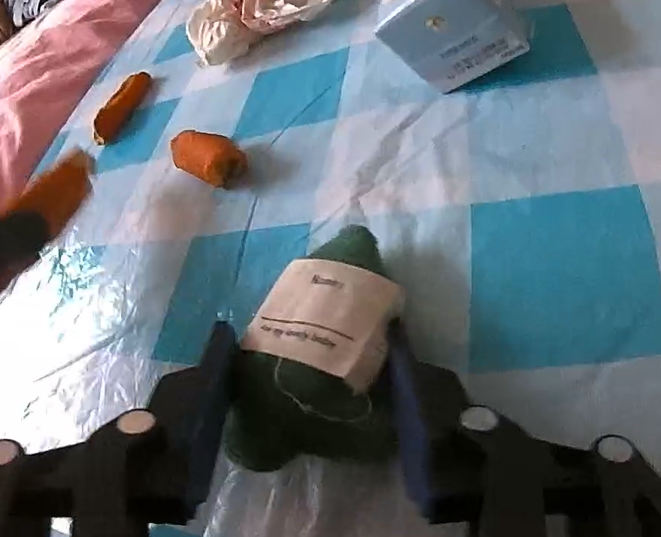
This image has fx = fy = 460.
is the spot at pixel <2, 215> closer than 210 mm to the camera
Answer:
Yes
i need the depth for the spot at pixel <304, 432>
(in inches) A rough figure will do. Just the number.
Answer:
4
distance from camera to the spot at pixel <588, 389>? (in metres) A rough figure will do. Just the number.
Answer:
0.10
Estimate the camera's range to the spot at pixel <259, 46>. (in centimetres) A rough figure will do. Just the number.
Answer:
25
